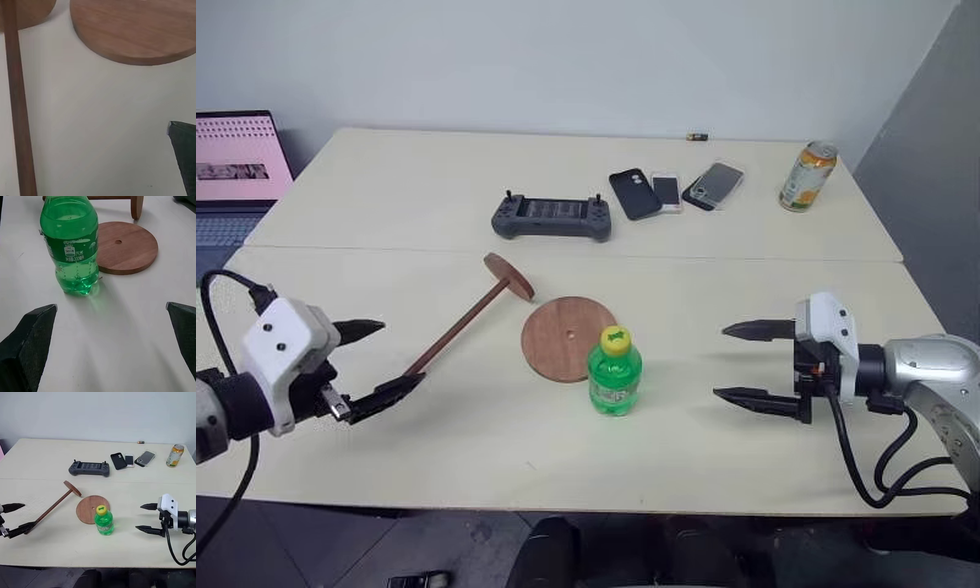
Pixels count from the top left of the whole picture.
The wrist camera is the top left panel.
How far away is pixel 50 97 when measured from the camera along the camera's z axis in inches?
9.22

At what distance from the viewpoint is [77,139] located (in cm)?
21.4

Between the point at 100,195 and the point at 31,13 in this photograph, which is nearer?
the point at 100,195

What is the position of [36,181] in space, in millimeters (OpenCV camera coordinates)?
(-45, 62, 200)

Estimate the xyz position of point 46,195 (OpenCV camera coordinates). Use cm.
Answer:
(-3.7, 7.1, 19.4)

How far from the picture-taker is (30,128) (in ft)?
0.726

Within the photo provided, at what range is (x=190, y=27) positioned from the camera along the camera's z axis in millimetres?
245

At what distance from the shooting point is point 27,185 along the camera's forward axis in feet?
0.591

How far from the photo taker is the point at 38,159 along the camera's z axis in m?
0.208

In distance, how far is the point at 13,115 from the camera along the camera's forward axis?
20.1 centimetres

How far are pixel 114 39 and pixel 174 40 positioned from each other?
0.048 m

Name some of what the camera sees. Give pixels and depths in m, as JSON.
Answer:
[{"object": "rod", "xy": [15, 78], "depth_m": 0.214}]

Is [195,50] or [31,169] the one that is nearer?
[31,169]

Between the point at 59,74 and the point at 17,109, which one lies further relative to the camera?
the point at 59,74

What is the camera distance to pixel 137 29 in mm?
248

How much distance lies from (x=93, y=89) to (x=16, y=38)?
0.257 ft

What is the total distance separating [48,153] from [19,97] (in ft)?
0.160

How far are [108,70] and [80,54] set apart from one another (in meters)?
0.031
